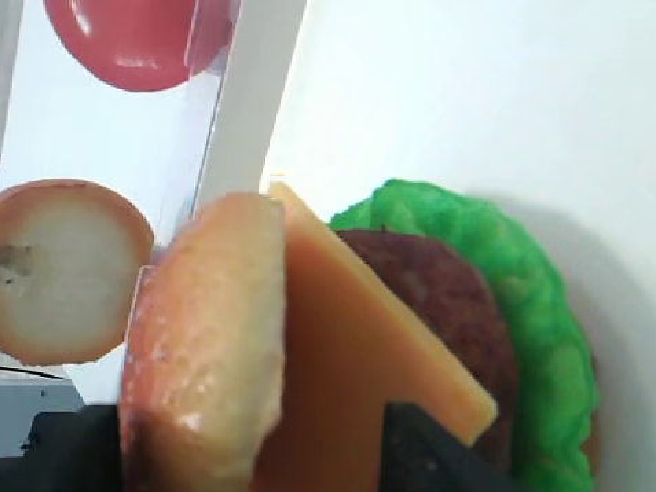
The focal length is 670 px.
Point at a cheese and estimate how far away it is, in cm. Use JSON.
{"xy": [362, 353], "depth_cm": 12.7}
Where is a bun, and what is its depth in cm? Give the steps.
Position in the image: (52, 253)
Endpoints: (19, 360), (78, 182)
Size in pixels = √((78 − 19)² + (360 − 182)²) = 188 px
Real size ≈ 9.0 cm
Depth = focal length × real size / size in pixels = 670 × 9.0 / 188 = 32.1 cm
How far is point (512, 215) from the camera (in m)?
0.183
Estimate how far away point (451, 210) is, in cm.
16.8
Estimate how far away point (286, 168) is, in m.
0.271
